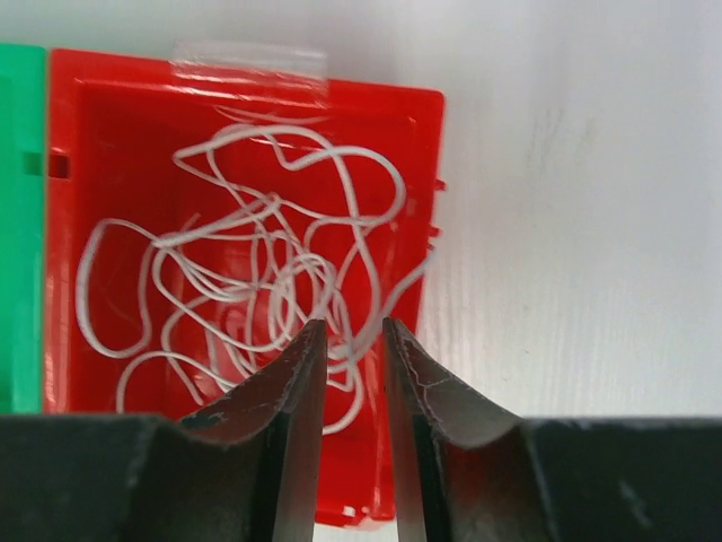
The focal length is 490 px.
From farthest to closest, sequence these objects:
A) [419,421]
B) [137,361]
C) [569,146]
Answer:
[569,146] > [137,361] > [419,421]

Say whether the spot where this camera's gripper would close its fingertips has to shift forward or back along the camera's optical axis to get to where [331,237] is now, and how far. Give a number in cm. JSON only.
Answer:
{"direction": "forward", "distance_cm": 7.1}

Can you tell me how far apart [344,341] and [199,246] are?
8.0 cm

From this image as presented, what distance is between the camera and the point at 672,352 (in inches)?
9.18

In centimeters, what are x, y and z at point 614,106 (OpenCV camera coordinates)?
(11.3, -7.3, 21.7)

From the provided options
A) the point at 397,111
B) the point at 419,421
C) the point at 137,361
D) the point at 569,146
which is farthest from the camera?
the point at 569,146

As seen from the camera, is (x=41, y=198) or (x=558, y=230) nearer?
(x=41, y=198)

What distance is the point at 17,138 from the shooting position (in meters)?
0.148

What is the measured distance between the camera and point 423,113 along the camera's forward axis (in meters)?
0.145

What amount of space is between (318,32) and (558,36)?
10.6 cm

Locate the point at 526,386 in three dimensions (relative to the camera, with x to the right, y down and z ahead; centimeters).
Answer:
(8.1, 5.6, 23.7)

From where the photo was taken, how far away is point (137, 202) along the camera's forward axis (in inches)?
7.23

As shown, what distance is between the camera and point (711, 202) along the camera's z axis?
223 millimetres

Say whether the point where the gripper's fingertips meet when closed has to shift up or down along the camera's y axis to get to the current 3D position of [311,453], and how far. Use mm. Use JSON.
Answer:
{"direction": "down", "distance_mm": 19}

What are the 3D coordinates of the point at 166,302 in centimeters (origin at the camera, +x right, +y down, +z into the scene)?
(-8.8, 1.4, 21.9)

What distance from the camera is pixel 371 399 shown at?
0.212 metres

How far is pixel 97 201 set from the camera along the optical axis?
0.527 feet

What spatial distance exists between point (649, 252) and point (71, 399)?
0.246 meters

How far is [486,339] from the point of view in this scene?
0.234 metres

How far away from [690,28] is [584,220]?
9.3 cm

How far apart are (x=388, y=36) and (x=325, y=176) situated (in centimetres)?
6.8

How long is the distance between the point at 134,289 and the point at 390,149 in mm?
115

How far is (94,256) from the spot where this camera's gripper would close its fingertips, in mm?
90

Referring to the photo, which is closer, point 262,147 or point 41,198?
point 41,198

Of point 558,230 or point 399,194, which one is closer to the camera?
point 399,194

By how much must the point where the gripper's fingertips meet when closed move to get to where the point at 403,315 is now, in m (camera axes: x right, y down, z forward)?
(0.016, -0.003, 0.007)

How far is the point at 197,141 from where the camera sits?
0.630 feet
